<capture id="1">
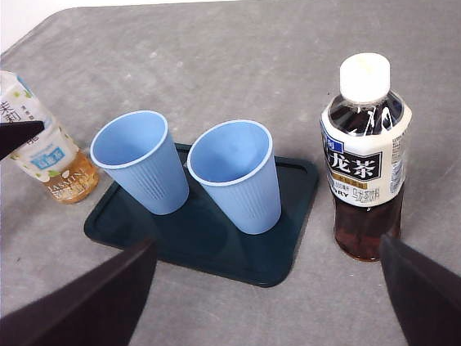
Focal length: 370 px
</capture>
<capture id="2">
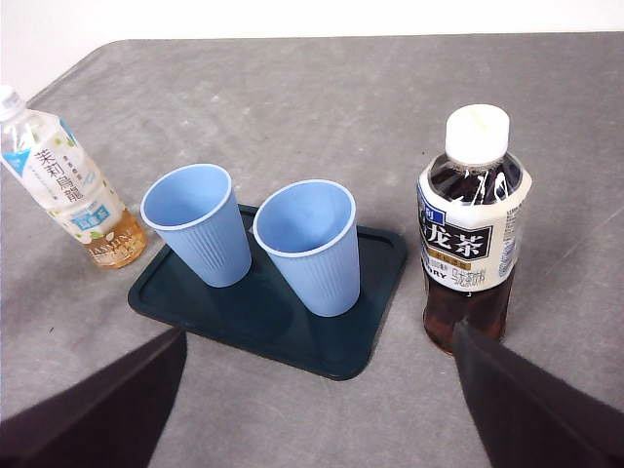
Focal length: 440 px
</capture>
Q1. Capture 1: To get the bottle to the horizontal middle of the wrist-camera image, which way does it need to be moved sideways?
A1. Left

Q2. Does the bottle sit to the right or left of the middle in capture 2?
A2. Left

